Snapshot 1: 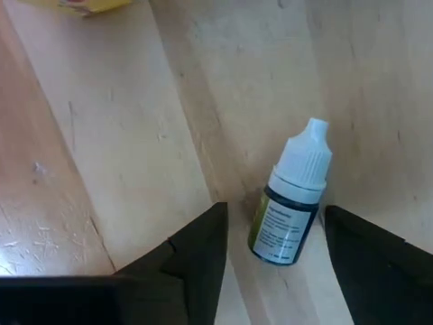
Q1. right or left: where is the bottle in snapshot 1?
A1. right

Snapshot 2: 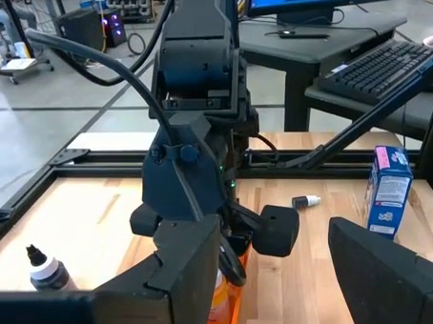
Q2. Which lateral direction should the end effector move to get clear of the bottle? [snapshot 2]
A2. right

